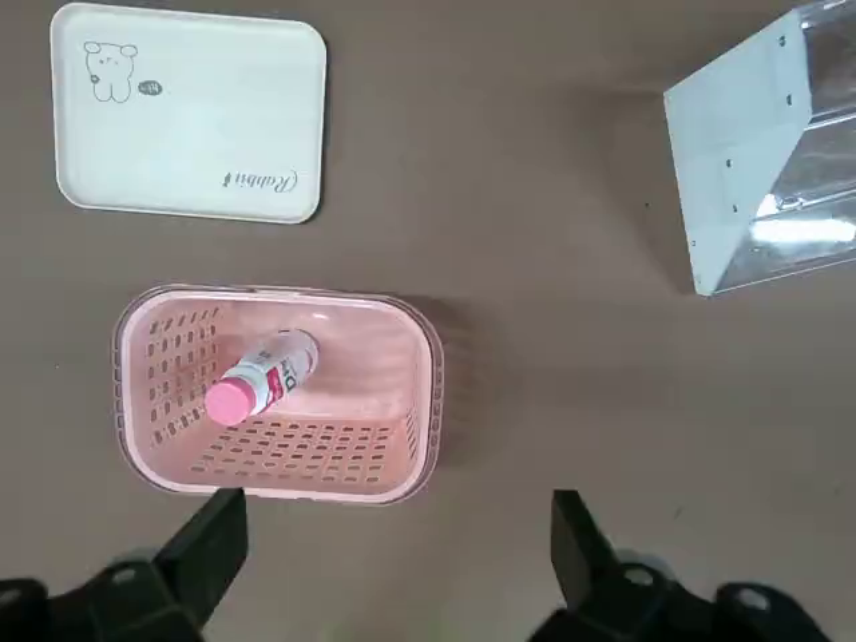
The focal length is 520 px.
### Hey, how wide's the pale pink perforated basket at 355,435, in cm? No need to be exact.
20 centimetres

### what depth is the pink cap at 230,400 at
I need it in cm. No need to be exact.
44 centimetres

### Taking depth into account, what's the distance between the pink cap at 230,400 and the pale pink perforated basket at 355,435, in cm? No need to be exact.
21 centimetres

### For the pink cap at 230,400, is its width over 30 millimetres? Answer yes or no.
yes

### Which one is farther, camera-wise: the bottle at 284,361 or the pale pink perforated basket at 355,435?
the pale pink perforated basket

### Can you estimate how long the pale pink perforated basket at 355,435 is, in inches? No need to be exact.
12 inches

